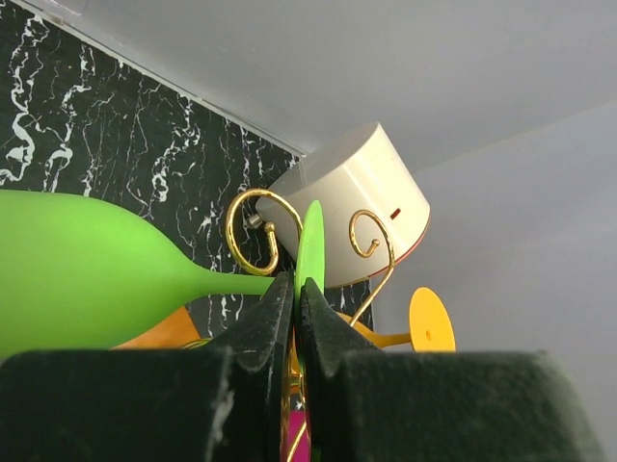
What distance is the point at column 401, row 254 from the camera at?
54.7 centimeters
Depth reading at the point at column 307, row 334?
8.7 centimeters
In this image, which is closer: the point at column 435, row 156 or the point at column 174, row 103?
The point at column 174, row 103
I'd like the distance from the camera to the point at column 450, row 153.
86.7 centimeters
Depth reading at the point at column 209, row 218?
59.5 centimeters
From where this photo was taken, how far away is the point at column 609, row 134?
67.9 centimeters
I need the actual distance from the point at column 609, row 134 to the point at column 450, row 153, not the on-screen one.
28.8 centimeters
